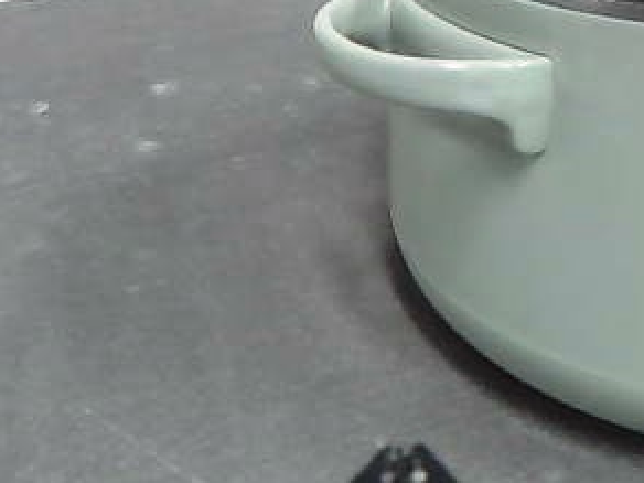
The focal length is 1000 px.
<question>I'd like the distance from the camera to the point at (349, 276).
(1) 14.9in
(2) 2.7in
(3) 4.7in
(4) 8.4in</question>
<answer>(1) 14.9in</answer>
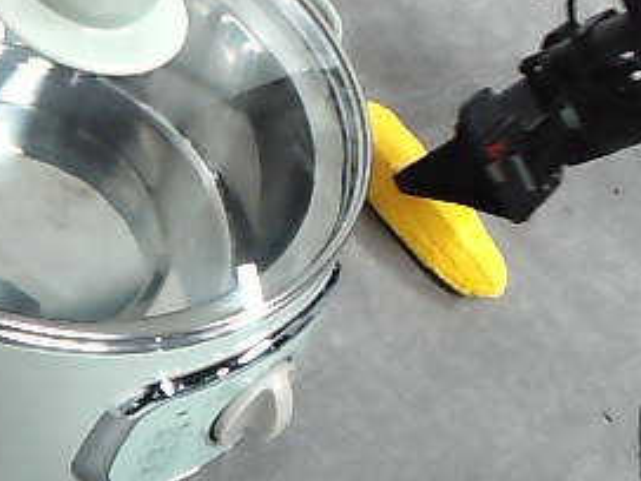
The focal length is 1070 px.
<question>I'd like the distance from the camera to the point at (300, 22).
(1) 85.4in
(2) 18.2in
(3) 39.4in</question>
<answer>(2) 18.2in</answer>
